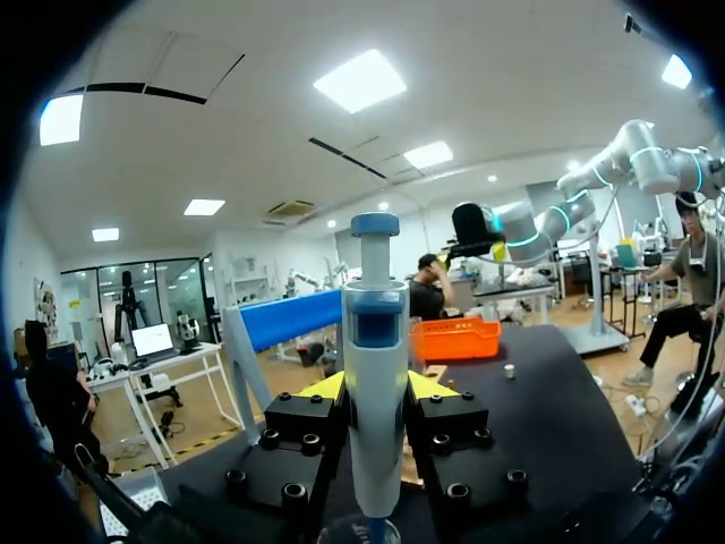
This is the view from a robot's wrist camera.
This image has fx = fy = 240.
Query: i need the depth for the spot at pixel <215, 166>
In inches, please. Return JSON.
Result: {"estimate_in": 84.4}
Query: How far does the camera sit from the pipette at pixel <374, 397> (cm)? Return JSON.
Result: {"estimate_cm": 9.2}
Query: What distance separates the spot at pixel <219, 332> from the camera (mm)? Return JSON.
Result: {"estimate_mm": 4999}
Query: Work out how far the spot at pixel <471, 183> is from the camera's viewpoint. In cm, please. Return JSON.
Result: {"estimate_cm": 419.7}
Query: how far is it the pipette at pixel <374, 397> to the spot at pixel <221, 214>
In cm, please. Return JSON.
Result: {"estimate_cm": 457.1}
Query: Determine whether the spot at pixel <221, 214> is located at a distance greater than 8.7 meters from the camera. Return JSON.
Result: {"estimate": false}
